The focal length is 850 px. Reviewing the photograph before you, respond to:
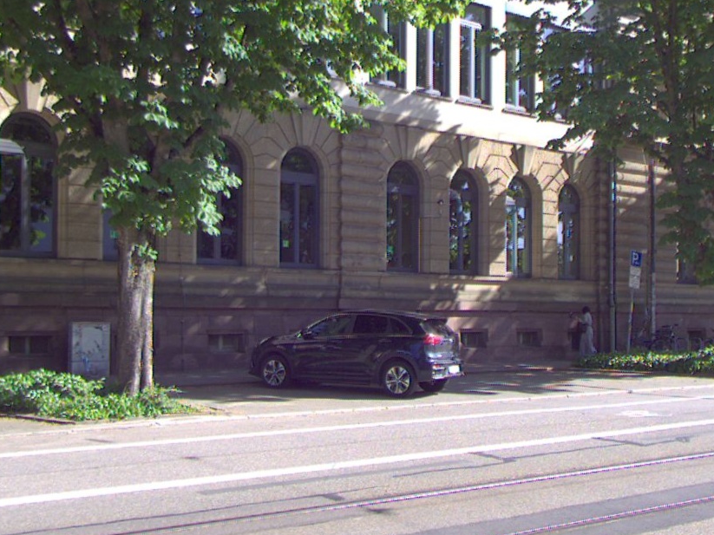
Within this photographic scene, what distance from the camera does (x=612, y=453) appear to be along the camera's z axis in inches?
361

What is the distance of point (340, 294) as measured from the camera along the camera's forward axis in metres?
21.6

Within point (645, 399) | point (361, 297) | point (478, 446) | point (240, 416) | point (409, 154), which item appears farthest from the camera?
point (409, 154)

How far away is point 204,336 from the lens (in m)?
19.8

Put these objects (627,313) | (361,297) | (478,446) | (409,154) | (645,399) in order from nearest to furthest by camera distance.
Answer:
(478,446) < (645,399) < (361,297) < (409,154) < (627,313)

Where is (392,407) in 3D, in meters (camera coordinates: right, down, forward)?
(0.56, 2.13, 13.47)

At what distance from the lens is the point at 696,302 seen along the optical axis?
30.0 metres

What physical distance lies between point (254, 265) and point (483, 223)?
7.76 m

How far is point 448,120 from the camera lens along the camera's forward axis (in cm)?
2434

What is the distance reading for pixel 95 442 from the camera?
950 centimetres

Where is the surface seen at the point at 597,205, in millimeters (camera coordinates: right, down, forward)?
(7682, -1874, 27733)

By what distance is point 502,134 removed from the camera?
2560 cm

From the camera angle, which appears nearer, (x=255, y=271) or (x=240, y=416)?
(x=240, y=416)

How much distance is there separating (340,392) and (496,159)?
12306 millimetres

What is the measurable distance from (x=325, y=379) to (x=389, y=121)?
27.3ft

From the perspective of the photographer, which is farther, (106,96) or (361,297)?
(361,297)

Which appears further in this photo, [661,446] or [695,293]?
[695,293]

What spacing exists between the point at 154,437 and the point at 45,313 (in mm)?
8633

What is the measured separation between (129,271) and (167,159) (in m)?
1.75

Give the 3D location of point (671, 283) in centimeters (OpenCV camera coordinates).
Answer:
(1081, 55, 2978)

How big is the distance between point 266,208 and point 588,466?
13699 mm

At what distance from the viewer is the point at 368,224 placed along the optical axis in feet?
73.6

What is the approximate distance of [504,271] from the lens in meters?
25.4
